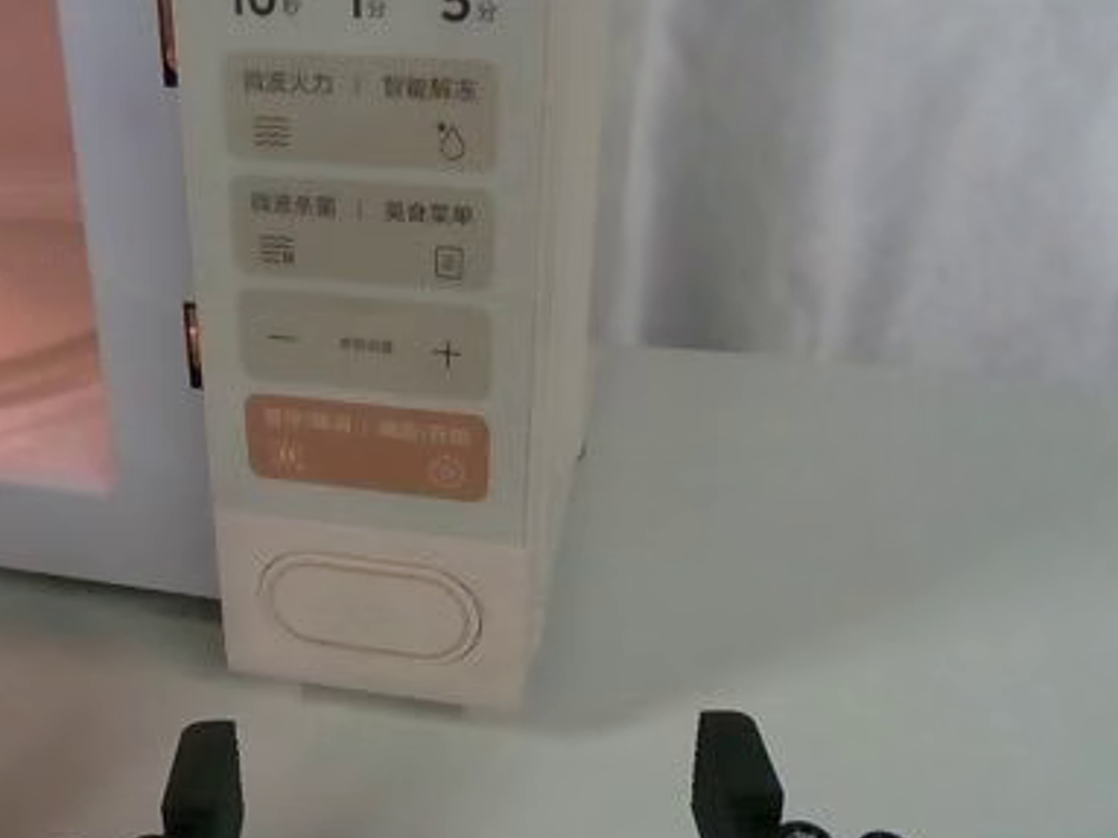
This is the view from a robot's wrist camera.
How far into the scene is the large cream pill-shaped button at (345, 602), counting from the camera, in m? It's roughly 0.291 meters from the lens.
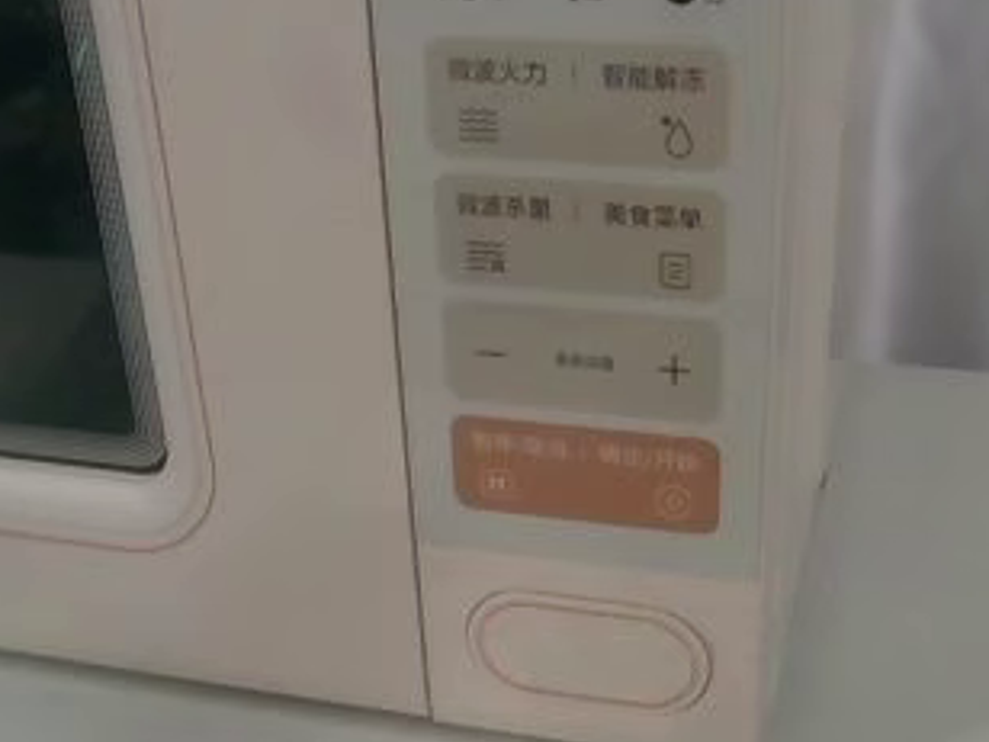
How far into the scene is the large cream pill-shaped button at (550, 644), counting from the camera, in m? It's roughly 0.292 meters from the lens.
